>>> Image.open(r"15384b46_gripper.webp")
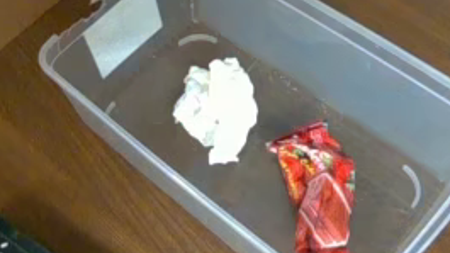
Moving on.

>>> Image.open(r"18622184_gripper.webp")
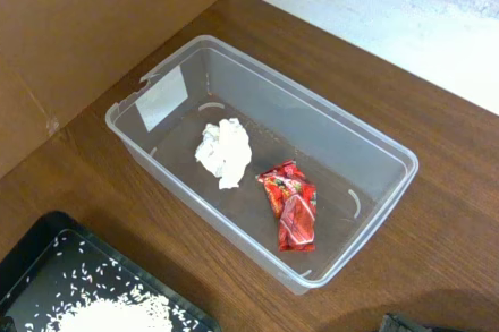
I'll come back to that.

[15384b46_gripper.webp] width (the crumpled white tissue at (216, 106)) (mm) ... 72
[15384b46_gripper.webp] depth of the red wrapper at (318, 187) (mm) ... 434
